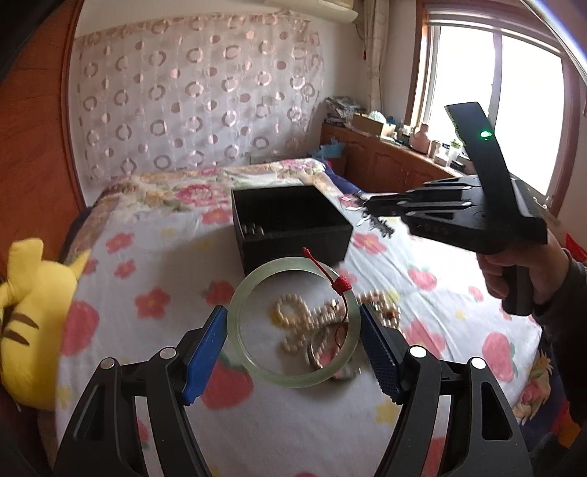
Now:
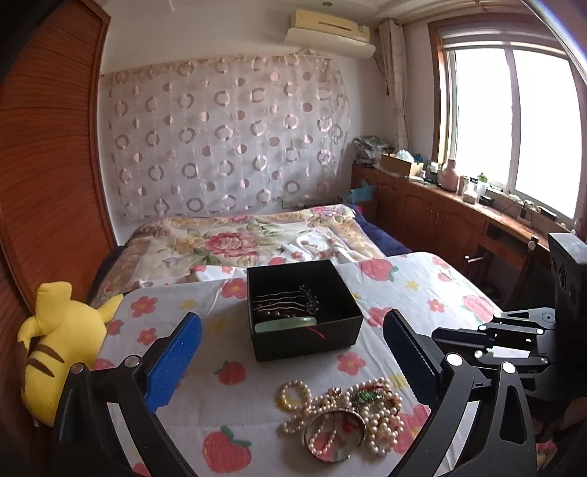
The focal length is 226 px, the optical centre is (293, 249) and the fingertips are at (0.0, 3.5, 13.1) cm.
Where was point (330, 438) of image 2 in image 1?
[335, 353]
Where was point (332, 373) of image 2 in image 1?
[326, 288]
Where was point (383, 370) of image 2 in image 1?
[375, 286]
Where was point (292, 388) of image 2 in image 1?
[287, 304]
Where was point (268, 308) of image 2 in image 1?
[253, 229]
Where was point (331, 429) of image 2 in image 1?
[334, 345]
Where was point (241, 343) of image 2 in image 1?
[227, 264]
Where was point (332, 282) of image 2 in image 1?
[318, 202]
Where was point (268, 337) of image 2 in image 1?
[259, 246]
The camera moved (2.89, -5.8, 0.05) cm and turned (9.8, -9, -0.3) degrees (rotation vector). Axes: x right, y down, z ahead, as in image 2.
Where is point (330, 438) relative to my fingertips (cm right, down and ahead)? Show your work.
Match in image 1: (335, 353)
Lens distortion: too large to triangulate
Estimated depth ≈ 15.8 cm
Right of the camera ≈ 3.6 cm
Down from the camera ≈ 18.0 cm
From the fingertips = (right, down, depth) − fingertips = (3.6, 18.0, 15.8) − (0.0, 3.5, 13.1) = (3.6, 14.5, 2.7) cm
If I closed now, would that point be between the fingertips? no
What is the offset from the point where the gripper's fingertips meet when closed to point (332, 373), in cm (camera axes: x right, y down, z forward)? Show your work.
Match in image 1: (326, 288)
Lens distortion: too large to triangulate
Estimated depth ≈ 23.1 cm
Right of the camera ≈ 4.6 cm
Down from the camera ≈ 14.3 cm
From the fingertips = (right, down, depth) − fingertips = (4.6, 14.3, 23.1) − (0.0, 3.5, 13.1) = (4.6, 10.8, 10.0) cm
If I closed now, would that point be between the fingertips? no
